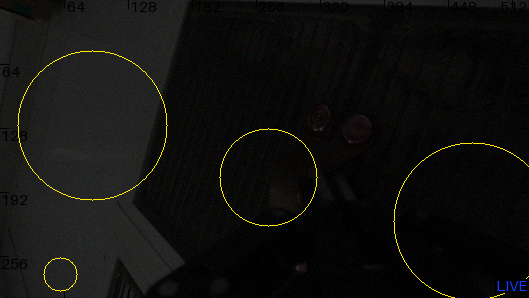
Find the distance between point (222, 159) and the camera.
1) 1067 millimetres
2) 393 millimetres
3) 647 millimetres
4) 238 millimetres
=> 4
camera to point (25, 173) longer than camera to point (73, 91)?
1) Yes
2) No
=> 1
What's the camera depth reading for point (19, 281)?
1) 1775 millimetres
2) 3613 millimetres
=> 1
